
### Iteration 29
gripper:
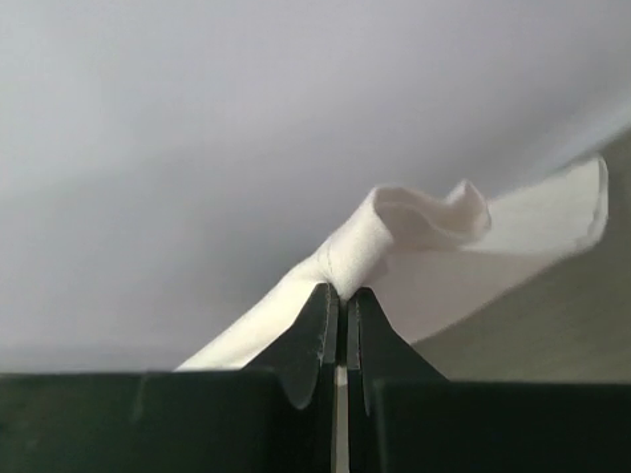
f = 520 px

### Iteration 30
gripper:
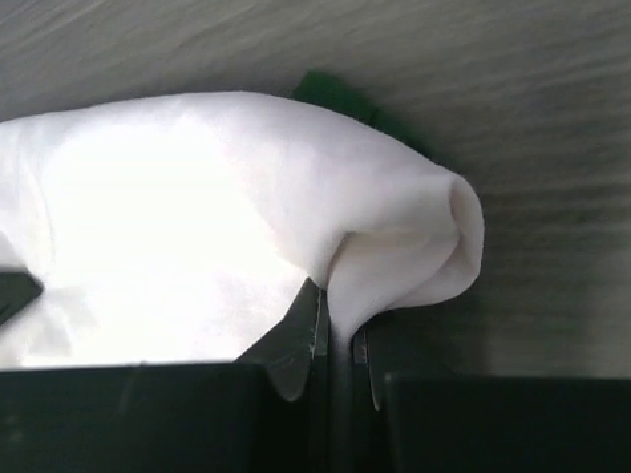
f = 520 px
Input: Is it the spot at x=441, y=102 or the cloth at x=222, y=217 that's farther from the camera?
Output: The cloth at x=222, y=217
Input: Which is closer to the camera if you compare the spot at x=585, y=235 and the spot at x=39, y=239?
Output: The spot at x=585, y=235
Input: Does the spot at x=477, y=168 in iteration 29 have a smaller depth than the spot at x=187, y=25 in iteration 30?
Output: No
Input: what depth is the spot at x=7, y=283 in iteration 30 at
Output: Roughly 240 mm
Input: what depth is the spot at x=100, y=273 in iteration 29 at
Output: Roughly 671 mm
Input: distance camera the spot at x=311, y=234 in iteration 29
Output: Roughly 637 mm
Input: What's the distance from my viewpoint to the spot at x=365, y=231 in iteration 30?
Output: Roughly 134 mm
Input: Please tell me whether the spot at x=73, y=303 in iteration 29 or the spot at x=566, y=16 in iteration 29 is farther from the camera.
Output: The spot at x=73, y=303 in iteration 29
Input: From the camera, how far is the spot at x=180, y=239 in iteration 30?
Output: Roughly 188 mm
